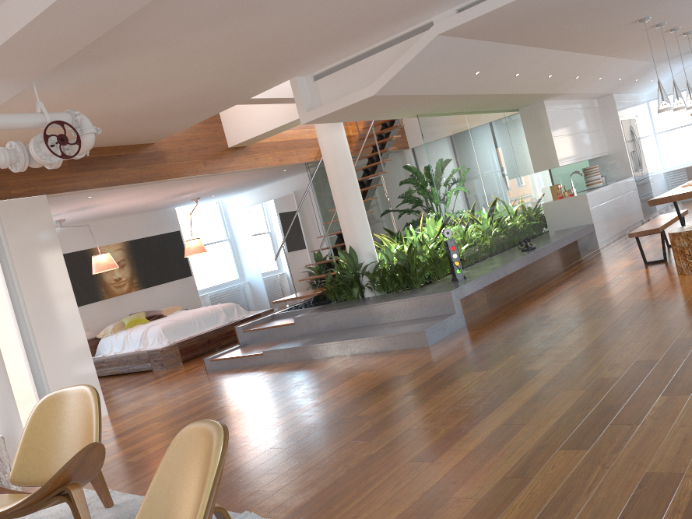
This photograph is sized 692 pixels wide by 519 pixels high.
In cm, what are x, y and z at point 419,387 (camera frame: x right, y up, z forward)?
(51, -89, 481)

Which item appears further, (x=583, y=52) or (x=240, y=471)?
(x=583, y=52)

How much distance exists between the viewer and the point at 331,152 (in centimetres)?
790

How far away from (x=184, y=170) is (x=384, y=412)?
4.81 metres

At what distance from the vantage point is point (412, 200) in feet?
35.6

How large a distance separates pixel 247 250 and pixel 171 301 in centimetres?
208

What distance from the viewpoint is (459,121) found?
8.80 m

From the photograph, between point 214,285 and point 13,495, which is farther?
point 214,285

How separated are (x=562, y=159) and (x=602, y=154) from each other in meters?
1.99

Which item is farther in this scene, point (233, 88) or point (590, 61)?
point (590, 61)

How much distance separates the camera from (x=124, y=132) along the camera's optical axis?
275 inches

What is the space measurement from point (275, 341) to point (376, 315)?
1462mm

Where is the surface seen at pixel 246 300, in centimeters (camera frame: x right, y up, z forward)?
(-196, -81, 1355)

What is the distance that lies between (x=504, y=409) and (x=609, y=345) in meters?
1.18

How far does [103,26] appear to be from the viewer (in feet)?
12.6

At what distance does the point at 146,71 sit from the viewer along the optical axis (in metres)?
5.14

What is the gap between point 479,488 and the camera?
2.90 m

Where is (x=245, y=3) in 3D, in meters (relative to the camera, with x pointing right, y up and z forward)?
(-0.62, 1.59, 4.29)

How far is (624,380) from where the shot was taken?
12.5 ft

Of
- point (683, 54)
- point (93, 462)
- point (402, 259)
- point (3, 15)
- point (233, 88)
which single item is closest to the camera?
point (93, 462)

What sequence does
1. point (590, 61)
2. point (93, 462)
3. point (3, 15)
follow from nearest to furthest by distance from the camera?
point (93, 462), point (3, 15), point (590, 61)

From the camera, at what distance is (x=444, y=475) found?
10.3 feet

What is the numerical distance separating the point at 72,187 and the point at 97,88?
2087 millimetres
